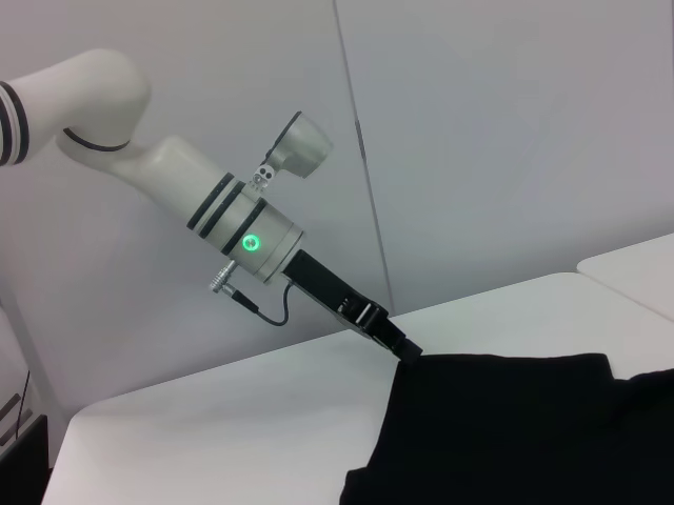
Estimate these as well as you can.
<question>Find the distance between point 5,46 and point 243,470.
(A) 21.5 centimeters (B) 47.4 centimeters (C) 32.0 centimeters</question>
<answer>B</answer>
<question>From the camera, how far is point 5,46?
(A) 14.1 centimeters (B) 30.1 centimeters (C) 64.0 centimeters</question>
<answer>C</answer>
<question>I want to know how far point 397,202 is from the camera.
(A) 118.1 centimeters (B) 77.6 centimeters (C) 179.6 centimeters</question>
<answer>B</answer>
